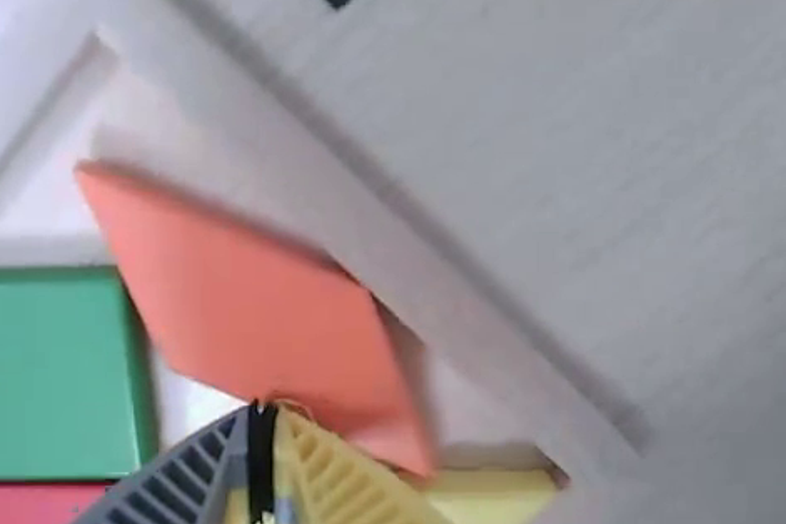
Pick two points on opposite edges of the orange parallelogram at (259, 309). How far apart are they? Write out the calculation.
Actual size ≈ 2.8 cm
Opposite edges: (224, 392), (291, 237)
Apparent size = √((291 − 224)² + (392 − 237)²) = 169 px
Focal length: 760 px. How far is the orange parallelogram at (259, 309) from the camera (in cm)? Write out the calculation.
Depth = focal length × actual size / apparent size = 760 × 2.8 / 169 = 12.6 cm
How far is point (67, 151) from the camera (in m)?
0.121
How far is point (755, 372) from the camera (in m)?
0.128
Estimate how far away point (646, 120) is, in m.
0.116
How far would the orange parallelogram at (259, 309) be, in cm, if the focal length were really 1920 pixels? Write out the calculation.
Depth = focal length × actual size / apparent size = 1920 × 2.8 / 169 = 31.8 cm
